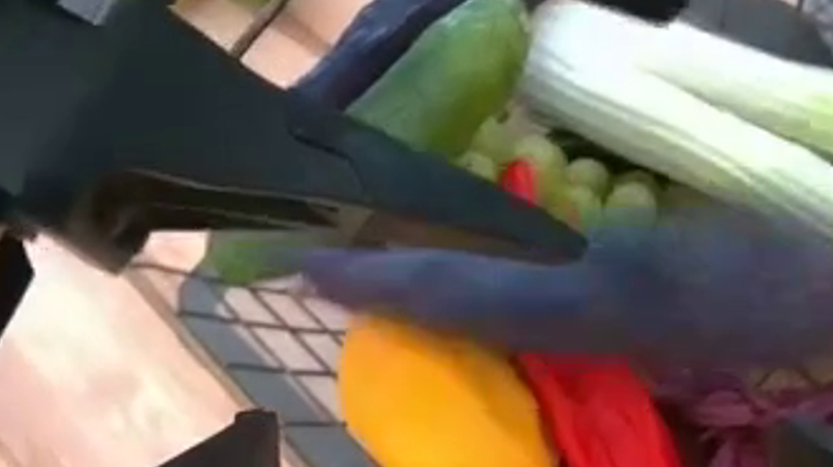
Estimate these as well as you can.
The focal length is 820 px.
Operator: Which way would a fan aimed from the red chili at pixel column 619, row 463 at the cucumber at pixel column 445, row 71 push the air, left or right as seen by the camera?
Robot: Left.
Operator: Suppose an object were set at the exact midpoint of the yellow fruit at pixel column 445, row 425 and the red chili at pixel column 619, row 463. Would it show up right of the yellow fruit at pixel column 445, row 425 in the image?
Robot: Yes.
